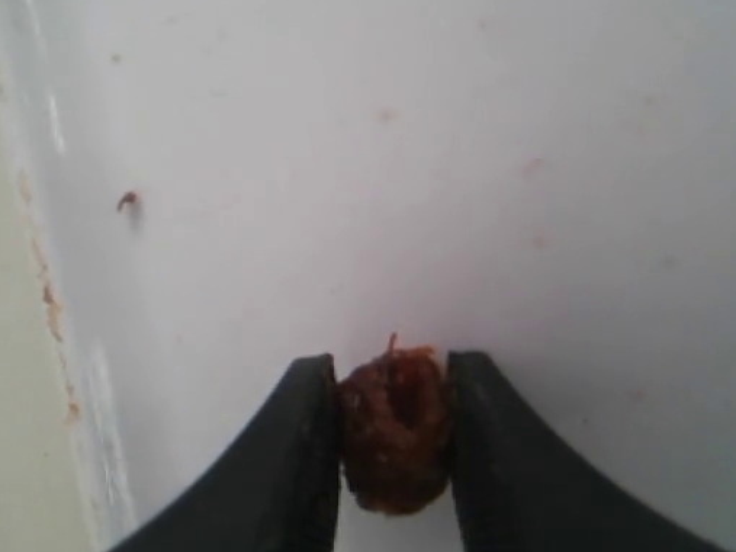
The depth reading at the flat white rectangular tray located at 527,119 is 4 in.
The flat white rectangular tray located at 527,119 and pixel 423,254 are 1 in apart.
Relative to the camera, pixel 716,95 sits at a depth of 4 in.
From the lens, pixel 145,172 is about 5 in away.
